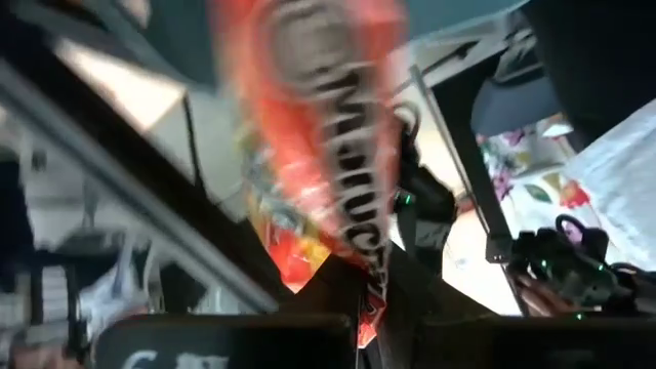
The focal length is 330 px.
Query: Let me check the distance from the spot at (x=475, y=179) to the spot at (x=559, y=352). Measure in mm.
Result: 1895 mm
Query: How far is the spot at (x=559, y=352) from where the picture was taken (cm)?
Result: 3.6 cm
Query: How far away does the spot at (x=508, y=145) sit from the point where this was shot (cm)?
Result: 171.7 cm
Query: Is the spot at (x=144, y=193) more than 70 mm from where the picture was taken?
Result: Yes
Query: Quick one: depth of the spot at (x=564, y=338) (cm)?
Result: 3.5 cm
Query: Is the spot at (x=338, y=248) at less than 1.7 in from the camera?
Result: No
